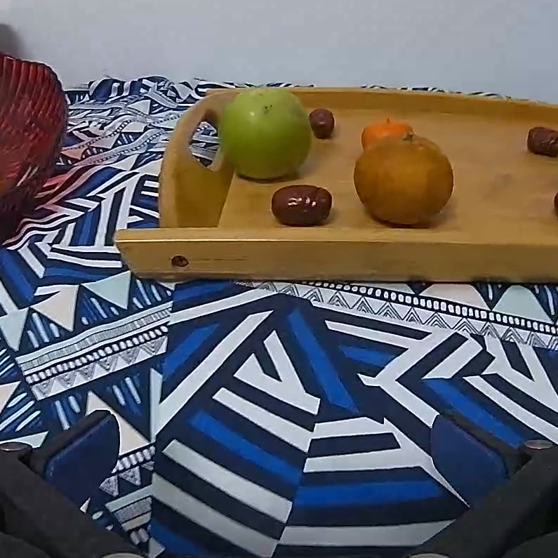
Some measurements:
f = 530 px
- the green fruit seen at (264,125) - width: 5.6 cm
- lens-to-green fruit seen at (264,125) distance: 29.3 cm
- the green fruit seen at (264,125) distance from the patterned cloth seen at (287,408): 17.0 cm
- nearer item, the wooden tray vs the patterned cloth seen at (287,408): The patterned cloth
